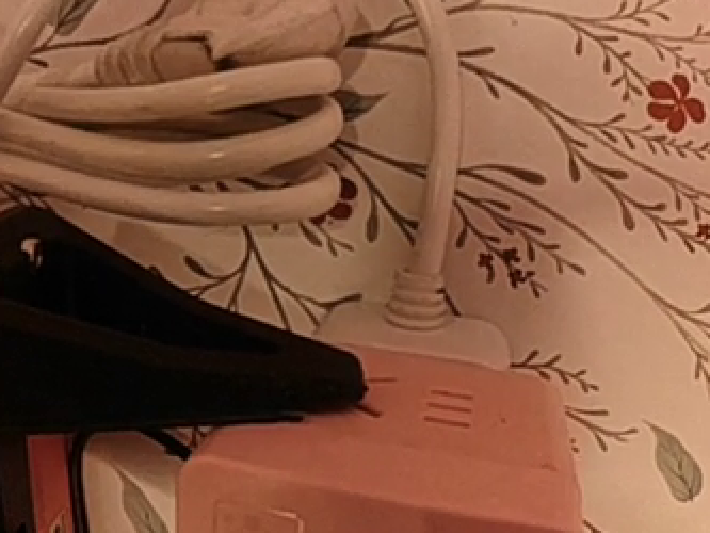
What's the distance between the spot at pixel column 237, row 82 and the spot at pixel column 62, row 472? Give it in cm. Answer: Somewhere around 13.0 centimeters.
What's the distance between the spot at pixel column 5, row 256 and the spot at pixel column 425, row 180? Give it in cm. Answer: Somewhere around 9.8 centimeters.
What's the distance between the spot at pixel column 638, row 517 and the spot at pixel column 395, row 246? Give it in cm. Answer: Somewhere around 9.9 centimeters.
